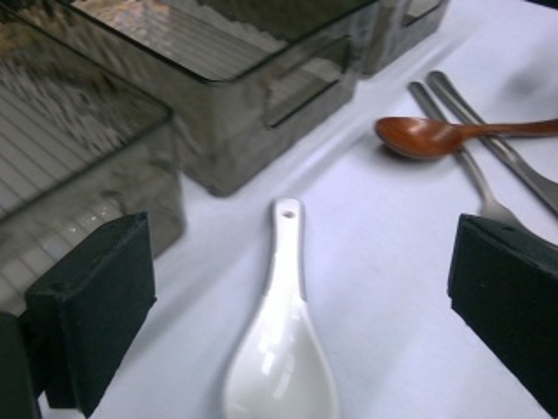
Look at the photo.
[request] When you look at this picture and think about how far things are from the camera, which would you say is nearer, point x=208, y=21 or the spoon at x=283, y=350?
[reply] the spoon at x=283, y=350
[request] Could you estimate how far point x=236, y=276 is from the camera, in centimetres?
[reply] about 19.1 centimetres
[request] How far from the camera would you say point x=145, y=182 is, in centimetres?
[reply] about 15.3 centimetres
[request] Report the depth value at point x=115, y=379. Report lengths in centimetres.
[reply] about 15.6 centimetres
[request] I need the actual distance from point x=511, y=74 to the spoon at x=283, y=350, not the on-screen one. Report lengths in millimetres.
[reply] about 326 millimetres
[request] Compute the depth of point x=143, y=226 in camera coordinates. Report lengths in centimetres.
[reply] about 9.0 centimetres
